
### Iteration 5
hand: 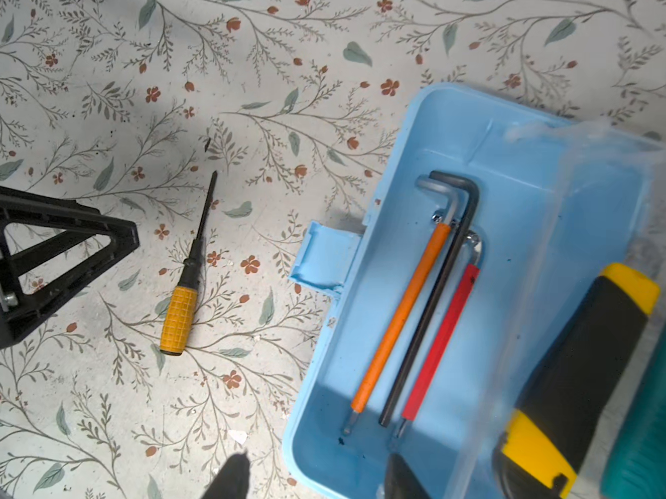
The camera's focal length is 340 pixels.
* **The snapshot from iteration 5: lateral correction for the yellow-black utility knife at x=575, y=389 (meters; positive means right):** 0.14

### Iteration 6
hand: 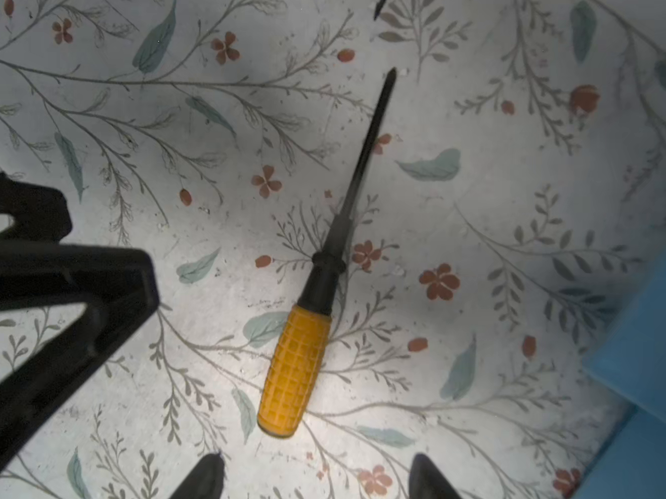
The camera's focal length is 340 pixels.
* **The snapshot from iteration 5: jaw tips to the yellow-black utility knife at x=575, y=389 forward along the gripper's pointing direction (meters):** 0.07
